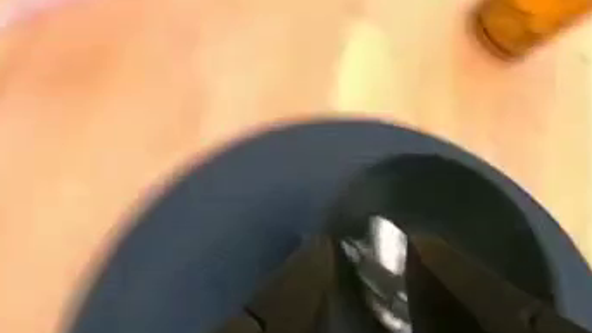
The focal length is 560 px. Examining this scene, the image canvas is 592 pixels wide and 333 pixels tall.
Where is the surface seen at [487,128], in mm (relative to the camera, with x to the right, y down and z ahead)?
(146, -29, 422)

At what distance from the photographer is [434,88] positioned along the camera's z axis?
1.371 ft

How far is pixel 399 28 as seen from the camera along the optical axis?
1.401 feet

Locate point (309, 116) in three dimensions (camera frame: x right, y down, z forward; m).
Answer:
(0.009, -0.033, 0.372)

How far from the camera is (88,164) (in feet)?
1.026

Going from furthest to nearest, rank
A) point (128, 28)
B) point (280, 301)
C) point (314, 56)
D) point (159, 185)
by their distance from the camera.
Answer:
point (314, 56) > point (128, 28) > point (159, 185) > point (280, 301)

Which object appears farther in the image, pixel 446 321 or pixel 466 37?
pixel 466 37

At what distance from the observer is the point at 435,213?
326mm

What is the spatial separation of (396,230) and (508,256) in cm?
6.4

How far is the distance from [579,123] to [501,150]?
94mm

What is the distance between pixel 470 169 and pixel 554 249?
14.1 centimetres

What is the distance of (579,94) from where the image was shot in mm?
472

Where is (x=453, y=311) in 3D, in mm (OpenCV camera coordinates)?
(22, 21, 79)

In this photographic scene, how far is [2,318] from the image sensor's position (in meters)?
0.273

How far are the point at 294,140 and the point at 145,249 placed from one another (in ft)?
0.374

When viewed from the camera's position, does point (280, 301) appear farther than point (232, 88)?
No

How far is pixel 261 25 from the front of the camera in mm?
385

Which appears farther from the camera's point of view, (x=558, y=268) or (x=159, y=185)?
(x=558, y=268)

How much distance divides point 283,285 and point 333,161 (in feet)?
0.931

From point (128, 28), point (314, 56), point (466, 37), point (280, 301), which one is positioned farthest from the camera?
point (466, 37)

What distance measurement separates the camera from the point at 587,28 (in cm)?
50.9

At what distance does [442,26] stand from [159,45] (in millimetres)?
226

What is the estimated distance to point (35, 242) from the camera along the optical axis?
11.41 inches
